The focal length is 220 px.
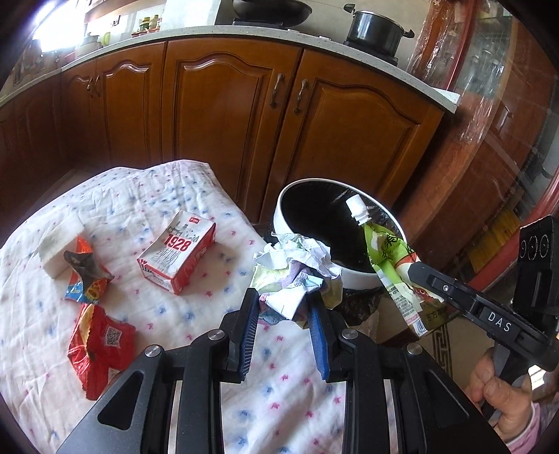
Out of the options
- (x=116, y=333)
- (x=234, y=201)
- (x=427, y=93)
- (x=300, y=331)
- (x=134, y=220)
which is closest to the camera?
(x=116, y=333)

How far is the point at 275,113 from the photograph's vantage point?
1.853 feet

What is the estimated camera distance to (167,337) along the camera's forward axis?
0.16 m

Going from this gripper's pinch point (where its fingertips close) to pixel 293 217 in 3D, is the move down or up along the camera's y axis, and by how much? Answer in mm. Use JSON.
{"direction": "up", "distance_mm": 70}

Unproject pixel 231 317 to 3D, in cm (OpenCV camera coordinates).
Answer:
(-2.4, 3.7, 9.5)

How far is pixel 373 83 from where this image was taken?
44.1 centimetres

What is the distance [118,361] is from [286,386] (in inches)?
5.62

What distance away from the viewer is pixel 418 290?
0.475 feet

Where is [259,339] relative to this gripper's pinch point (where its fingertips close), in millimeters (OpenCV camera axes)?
(-21, 58, 54)

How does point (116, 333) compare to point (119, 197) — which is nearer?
point (116, 333)

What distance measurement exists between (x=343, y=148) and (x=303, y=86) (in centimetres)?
22.9

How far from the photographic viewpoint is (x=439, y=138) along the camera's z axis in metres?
0.55

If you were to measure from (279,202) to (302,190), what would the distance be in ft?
0.26

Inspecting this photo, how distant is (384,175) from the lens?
636mm

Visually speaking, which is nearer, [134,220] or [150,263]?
[150,263]

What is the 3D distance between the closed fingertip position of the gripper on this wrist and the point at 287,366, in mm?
89

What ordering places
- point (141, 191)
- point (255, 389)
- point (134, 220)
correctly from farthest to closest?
point (141, 191) → point (134, 220) → point (255, 389)

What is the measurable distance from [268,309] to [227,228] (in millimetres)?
171

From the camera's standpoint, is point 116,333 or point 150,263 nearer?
point 116,333

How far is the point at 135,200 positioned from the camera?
259 millimetres

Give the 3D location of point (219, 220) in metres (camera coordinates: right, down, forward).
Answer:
(-0.081, -0.024, 0.270)

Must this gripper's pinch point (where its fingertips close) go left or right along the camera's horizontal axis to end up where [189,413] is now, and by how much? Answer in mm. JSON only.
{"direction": "left", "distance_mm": 25}

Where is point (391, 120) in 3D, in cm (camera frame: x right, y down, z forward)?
(31.7, -34.8, 50.5)

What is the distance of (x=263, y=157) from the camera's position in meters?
0.68

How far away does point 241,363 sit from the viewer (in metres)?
0.07

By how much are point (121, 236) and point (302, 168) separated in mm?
591

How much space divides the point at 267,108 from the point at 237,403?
673 millimetres
